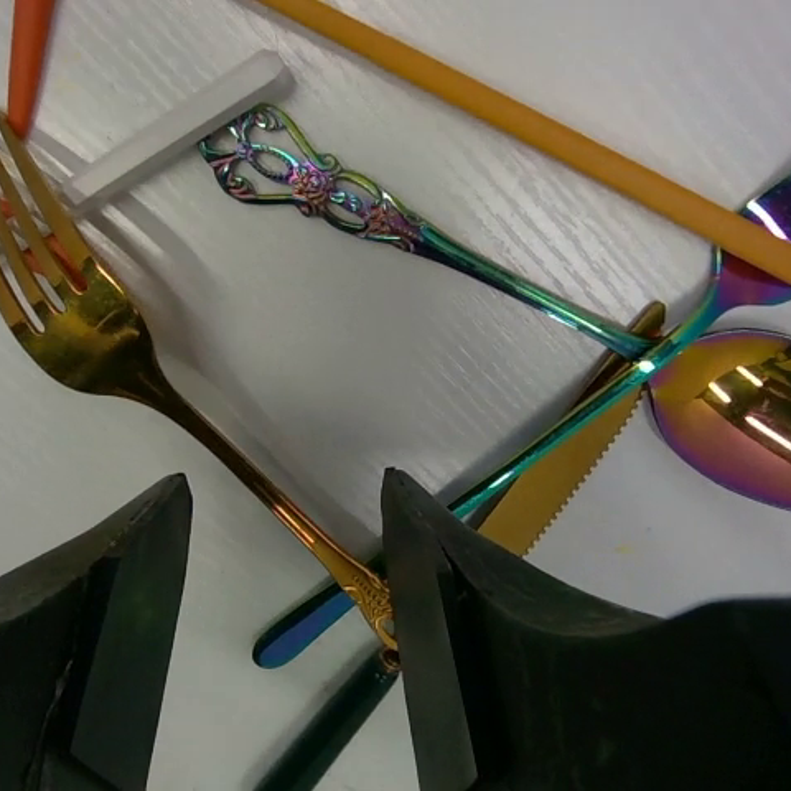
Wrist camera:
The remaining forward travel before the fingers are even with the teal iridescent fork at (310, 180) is 4.4 centimetres.
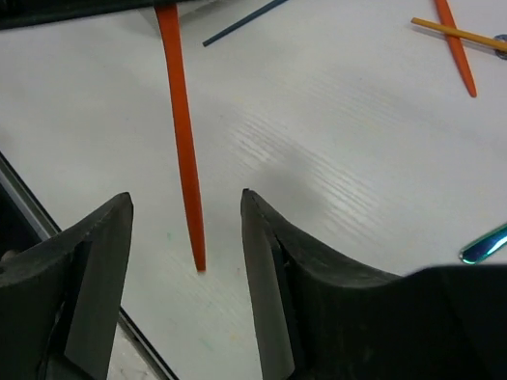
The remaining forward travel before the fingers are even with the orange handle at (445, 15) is 19.3 centimetres.
